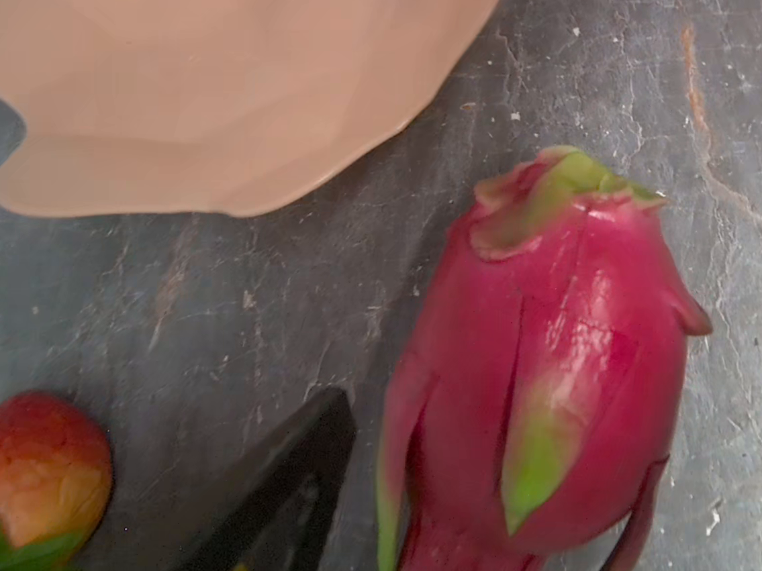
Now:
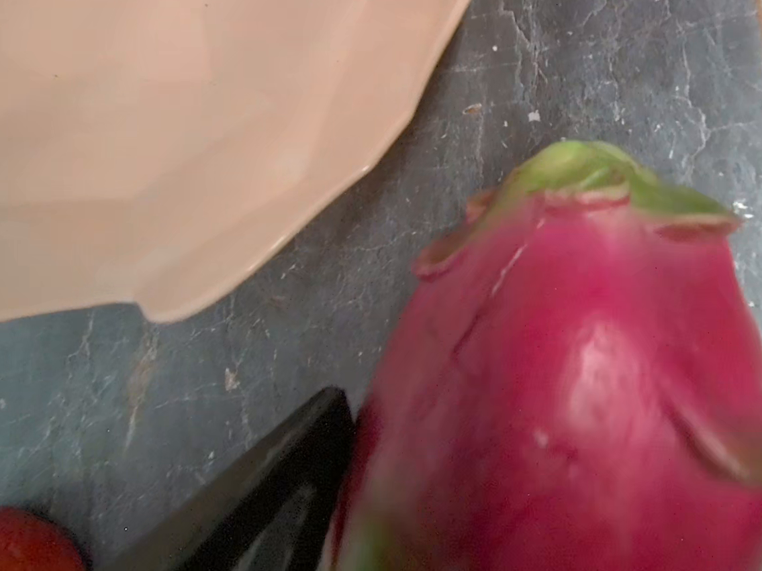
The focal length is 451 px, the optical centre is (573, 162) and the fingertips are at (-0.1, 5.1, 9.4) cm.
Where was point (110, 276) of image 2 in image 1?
[183, 193]
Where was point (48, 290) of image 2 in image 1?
[138, 197]
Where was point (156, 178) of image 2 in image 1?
[209, 131]
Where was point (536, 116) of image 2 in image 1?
[516, 116]
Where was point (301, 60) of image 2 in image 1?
[333, 54]
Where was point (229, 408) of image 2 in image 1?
[245, 321]
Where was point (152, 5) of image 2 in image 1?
out of view
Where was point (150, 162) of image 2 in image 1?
[203, 118]
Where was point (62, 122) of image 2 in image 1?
[131, 78]
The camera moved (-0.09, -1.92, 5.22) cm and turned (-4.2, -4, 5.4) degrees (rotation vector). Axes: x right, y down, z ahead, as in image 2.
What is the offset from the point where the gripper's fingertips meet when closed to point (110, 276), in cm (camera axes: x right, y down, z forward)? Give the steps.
Same point in image 1: (183, 193)
Lens distortion: small
With the camera's turn undone = (183, 193) rotated by (4.2, 4, -5.4) degrees = (239, 192)
Parallax in x = 239 − 110 = 129 px
Pixels from centre = 239 − 573 = -334 px
Depth = (focal length × move right − pixels from centre × move ahead) / parallax = (451 × (-0.09) − (-334) × 5.22) / 129 = (-40.59 − (-1743.48)) / 129 = 1702.89 / 129 = 13.2 cm
Right of the camera ≈ -13.6 cm
Down from the camera ≈ 3.1 cm
From the fingertips = (right, down, depth) − fingertips = (-13.6, 3.1, 13.2) − (-0.1, 5.1, 9.4) = (-13.5, -2.0, 3.8) cm
Between the fingers? no
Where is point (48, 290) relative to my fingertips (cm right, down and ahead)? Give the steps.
Same point in image 1: (138, 197)
Lens distortion: small
With the camera's turn undone = (138, 197) rotated by (4.2, 4, -5.4) degrees = (201, 199)
Parallax in x = 201 − 48 = 153 px
Pixels from centre = 201 − 573 = -372 px
Depth = (focal length × move right − pixels from centre × move ahead) / parallax = (451 × (-0.09) − (-372) × 5.22) / 153 = (-40.59 − (-1941.84)) / 153 = 1901.25 / 153 = 12.4 cm
Right of the camera ≈ -14.5 cm
Down from the camera ≈ 3.3 cm
From the fingertips = (right, down, depth) − fingertips = (-14.5, 3.3, 12.4) − (-0.1, 5.1, 9.4) = (-14.4, -1.8, 3.0) cm
Between the fingers? no
